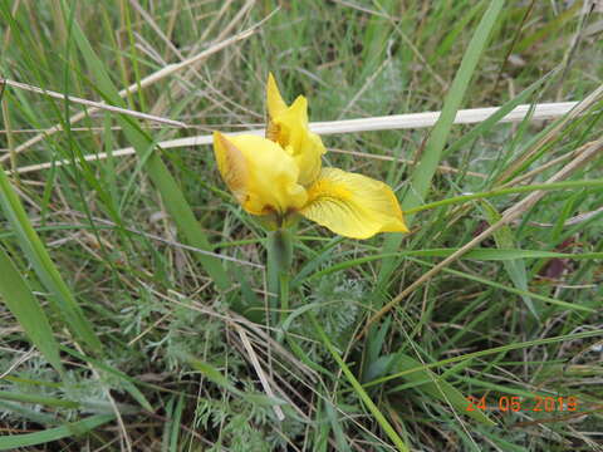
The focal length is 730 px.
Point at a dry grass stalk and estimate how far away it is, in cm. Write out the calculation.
Location: (347, 127)
Opposite edges: (20, 167), (573, 102)
Size in the image = sqrt((573 - 20)**2 + (167 - 102)**2) = 557 px
Real size ~ 18.1 cm
Distance = focal length * real size / size in the image = 730 * 18.1 / 557 = 23.7 cm
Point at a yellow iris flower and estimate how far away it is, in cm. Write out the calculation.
Location: (302, 177)
Opposite edges: (214, 132), (407, 230)
Size in the image = sqrt((407 - 214)**2 + (230 - 132)**2) = 216 px
Real size ~ 5.7 cm
Distance = focal length * real size / size in the image = 730 * 5.7 / 216 = 19.3 cm
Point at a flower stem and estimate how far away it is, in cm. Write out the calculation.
Location: (279, 269)
Opposite edges: (280, 229), (280, 322)
Size in the image = 322 - 229 = 93 px
Real size ~ 2.6 cm
Distance = focal length * real size / size in the image = 730 * 2.6 / 93 = 20.4 cm
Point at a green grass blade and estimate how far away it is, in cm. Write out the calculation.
Location: (510, 264)
Opposite edges: (484, 200), (537, 318)
Size in the image = sqrt((537 - 484)**2 + (318 - 200)**2) = 129 px
Real size ~ 3.7 cm
Distance = focal length * real size / size in the image = 730 * 3.7 / 129 = 20.9 cm
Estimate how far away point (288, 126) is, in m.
0.20
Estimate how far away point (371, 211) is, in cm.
19.3
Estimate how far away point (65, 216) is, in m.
0.27
